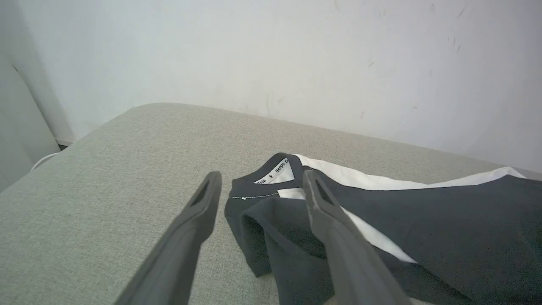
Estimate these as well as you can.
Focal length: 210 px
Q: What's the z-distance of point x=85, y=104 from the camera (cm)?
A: 68.2 cm
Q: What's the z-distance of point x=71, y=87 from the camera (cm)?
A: 65.0 cm
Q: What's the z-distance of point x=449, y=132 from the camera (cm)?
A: 56.2 cm
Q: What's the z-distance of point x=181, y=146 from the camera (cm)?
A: 30.8 cm
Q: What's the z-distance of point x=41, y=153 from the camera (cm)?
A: 71.7 cm
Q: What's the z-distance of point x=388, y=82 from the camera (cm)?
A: 51.3 cm
